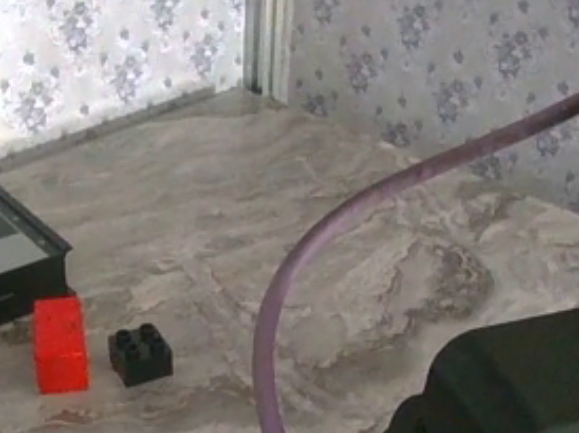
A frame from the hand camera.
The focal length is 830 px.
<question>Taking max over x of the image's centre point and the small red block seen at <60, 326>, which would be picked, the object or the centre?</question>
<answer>the centre</answer>
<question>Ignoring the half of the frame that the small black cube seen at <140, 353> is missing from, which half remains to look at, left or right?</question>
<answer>left</answer>
